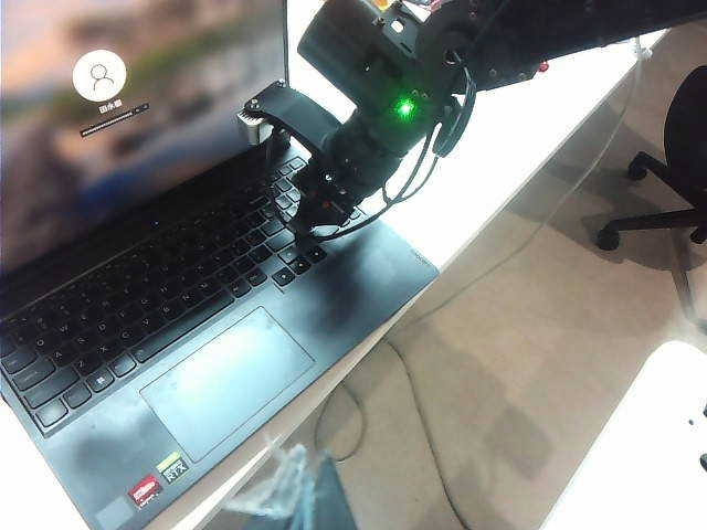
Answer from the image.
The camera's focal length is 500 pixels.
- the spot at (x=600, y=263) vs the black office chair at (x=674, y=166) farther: The spot at (x=600, y=263)
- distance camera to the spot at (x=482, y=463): 45 inches
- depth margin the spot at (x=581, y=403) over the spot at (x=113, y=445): 35 inches
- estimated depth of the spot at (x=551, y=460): 46 inches
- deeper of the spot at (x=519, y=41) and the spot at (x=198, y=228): The spot at (x=198, y=228)
